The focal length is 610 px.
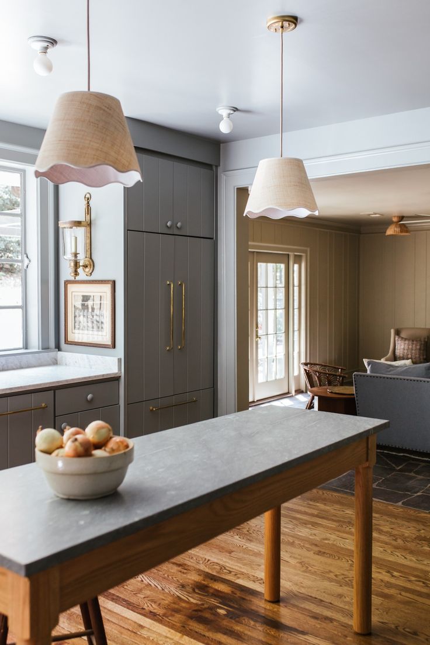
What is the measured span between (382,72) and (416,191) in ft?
12.6

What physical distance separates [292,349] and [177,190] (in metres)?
4.81

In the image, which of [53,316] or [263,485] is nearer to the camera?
[263,485]

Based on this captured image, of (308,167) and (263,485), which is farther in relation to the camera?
(308,167)

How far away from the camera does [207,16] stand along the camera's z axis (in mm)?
2662

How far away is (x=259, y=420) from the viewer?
8.51 feet

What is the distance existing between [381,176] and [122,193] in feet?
9.21

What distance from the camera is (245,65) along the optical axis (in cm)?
323

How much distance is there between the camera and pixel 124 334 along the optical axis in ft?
13.9

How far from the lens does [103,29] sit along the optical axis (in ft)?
9.15

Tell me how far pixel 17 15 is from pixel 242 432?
6.63 ft

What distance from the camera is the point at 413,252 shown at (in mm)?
10336

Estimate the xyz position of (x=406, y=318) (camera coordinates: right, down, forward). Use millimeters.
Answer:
(3279, -65, 10461)

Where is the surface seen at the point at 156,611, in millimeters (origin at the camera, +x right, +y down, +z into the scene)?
(-251, 1251, 2639)

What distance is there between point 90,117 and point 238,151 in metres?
3.35

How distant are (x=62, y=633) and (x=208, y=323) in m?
2.83

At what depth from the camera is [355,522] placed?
2.53 metres

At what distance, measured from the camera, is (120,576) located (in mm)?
1480

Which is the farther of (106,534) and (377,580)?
(377,580)

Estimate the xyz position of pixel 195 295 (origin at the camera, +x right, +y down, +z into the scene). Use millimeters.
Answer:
(-154, -209, 4801)

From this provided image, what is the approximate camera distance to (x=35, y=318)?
457 cm

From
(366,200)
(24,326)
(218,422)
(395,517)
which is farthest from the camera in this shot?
(366,200)

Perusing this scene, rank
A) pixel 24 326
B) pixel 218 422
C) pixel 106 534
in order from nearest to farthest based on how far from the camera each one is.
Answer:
pixel 106 534 → pixel 218 422 → pixel 24 326
